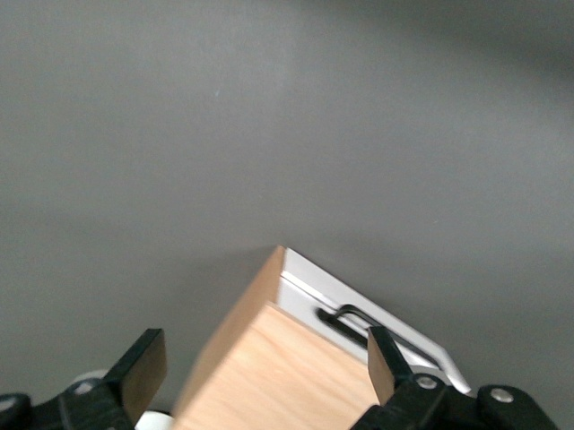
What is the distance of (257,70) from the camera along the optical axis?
1.677ft

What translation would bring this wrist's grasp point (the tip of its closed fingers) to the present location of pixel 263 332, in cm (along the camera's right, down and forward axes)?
(-1.9, 6.2, 21.4)

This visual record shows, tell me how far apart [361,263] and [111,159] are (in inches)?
17.26

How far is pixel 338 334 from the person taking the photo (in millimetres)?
410

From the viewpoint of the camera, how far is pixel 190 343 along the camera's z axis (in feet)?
2.05

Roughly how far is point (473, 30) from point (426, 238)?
1.019 feet

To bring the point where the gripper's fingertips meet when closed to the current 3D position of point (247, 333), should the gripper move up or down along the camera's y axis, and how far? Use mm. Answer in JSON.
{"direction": "down", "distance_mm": 63}

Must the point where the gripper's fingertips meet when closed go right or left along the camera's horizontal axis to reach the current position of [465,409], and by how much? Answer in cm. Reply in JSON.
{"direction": "right", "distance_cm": 6.1}

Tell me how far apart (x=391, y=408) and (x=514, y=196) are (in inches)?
22.18

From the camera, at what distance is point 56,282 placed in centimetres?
60.6

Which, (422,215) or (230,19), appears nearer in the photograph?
(230,19)

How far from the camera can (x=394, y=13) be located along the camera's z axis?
19.17 inches

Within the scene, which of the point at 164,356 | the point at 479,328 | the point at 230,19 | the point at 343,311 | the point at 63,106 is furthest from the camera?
the point at 479,328

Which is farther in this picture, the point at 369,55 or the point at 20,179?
the point at 20,179

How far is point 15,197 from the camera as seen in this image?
57.2 cm

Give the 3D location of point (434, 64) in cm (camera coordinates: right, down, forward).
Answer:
(21.0, -22.4, 50.1)

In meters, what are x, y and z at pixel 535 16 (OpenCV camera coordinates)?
(0.342, -0.282, 0.480)

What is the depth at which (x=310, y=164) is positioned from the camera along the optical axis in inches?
21.30

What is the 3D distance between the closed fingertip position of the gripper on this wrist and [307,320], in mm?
237

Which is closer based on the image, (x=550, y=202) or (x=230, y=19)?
(x=230, y=19)

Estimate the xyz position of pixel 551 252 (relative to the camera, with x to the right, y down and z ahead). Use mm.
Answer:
(424, 54, 559)

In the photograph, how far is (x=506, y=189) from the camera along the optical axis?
1.768 feet

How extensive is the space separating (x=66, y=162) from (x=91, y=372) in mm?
389

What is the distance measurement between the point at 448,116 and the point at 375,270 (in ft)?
0.87

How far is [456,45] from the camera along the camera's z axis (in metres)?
0.49

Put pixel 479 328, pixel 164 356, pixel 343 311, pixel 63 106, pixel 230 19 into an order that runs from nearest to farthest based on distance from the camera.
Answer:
pixel 164 356, pixel 343 311, pixel 230 19, pixel 63 106, pixel 479 328

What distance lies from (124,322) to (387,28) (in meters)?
0.65
